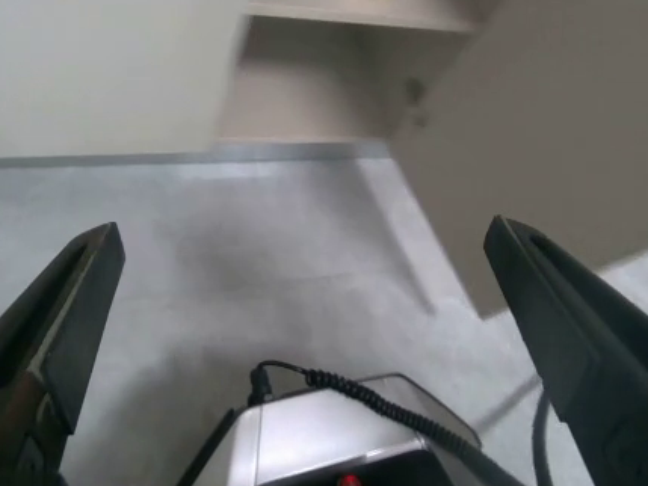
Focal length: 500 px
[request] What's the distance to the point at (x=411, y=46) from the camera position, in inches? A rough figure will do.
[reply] 35
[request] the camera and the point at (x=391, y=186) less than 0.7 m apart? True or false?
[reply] false
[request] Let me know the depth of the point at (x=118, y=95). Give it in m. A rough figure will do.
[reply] 0.63
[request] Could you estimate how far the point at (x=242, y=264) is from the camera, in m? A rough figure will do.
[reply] 0.88
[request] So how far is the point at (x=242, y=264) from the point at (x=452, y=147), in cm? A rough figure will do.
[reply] 41
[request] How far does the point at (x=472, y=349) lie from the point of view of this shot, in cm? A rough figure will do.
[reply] 101
